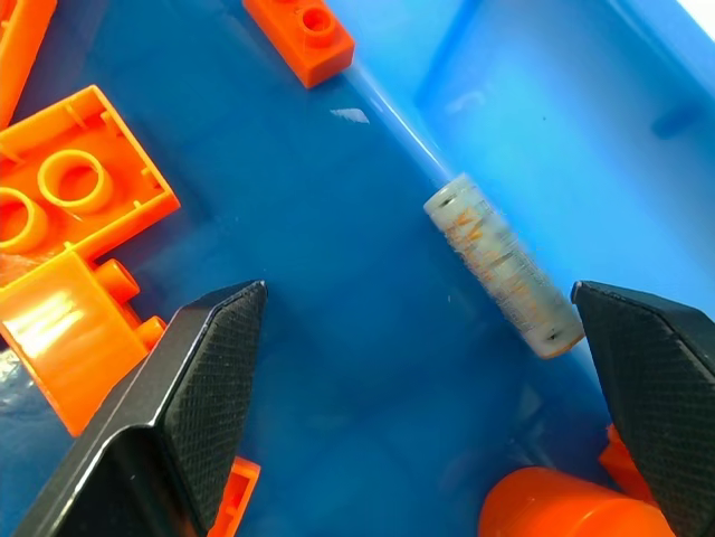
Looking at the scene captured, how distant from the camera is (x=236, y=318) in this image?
0.272ft

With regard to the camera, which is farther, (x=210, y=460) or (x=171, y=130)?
(x=171, y=130)

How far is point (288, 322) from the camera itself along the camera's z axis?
10.5 cm

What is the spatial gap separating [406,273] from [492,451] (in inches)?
1.87

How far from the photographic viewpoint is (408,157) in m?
0.120

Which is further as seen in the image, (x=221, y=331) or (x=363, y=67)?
(x=363, y=67)

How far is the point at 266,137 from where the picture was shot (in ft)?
0.376

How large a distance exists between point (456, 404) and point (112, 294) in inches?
3.19

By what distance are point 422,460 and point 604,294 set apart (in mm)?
54

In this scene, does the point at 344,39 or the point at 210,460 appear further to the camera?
the point at 344,39

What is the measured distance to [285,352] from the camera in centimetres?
10.3

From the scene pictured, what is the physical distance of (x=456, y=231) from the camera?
0.337 feet

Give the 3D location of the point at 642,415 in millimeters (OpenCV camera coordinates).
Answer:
(51, 26, 77)

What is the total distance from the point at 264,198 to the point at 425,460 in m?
0.074

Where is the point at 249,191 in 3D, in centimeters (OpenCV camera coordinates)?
(-2.6, -1.9, 11.1)

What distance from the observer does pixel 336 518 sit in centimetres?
9.5

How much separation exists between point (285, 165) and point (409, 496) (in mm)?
85

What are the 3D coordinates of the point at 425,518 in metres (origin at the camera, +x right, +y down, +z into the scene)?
(0.016, 0.056, 0.099)

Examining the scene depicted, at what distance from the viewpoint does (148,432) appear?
56mm

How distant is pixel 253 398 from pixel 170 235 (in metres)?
0.043

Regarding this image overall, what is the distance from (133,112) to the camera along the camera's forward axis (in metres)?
0.110
